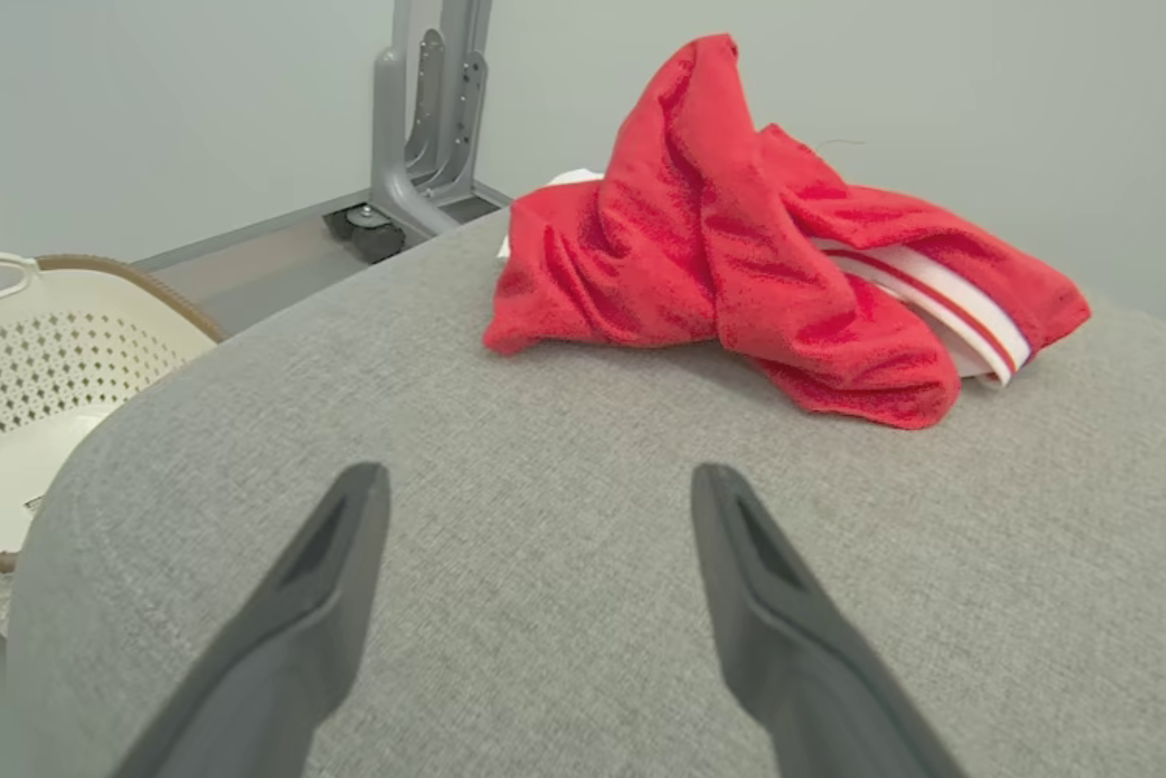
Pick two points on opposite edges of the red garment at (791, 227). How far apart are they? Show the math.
True size ≈ 20.0 cm
Edge pixels: (561, 184), (1065, 278)
Size in the image = sqrt((1065 - 561)^2 + (278 - 184)^2) = 513 px
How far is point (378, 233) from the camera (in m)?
0.965
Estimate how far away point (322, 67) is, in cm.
79.8
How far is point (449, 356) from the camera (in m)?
0.279
